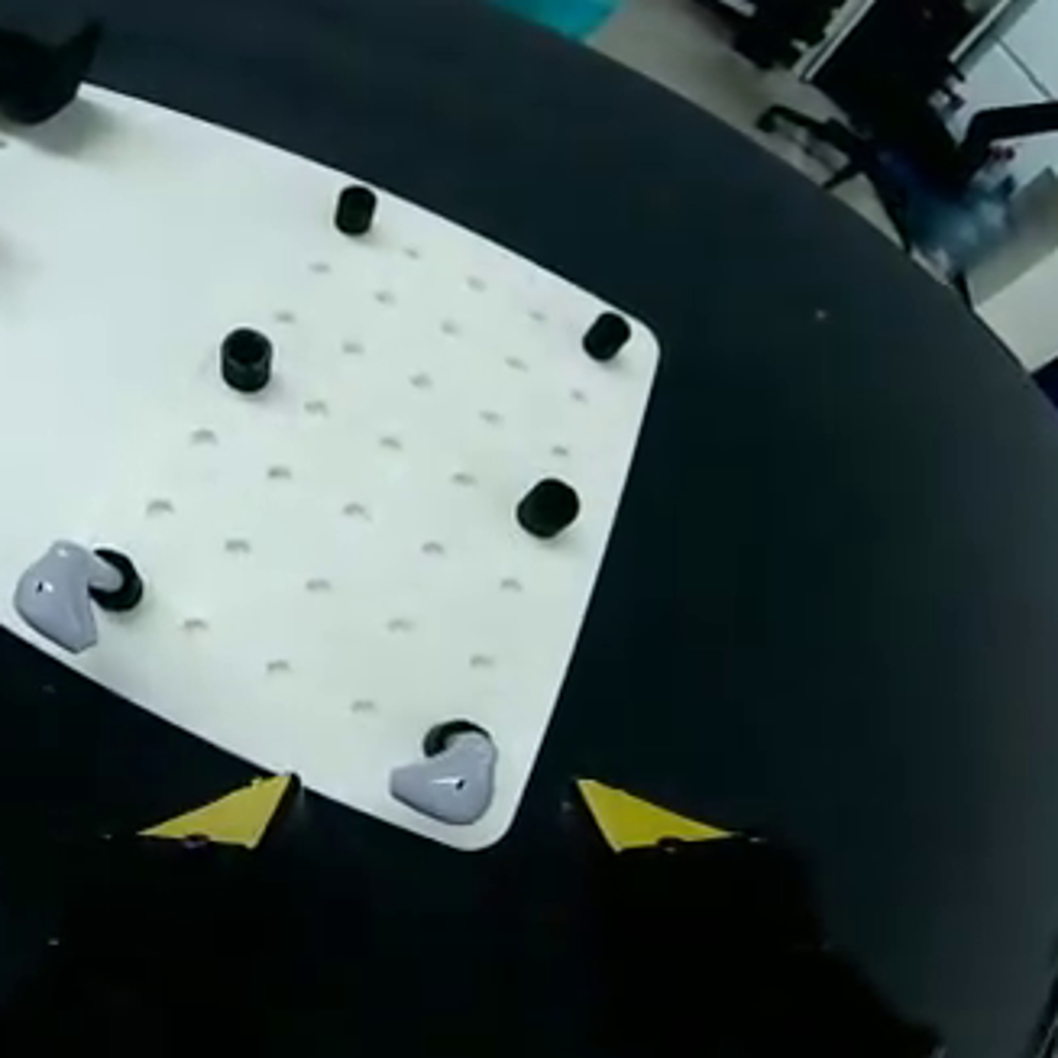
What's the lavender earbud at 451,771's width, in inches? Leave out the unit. 0.7
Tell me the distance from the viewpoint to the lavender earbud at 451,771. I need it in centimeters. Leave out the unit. 11.1
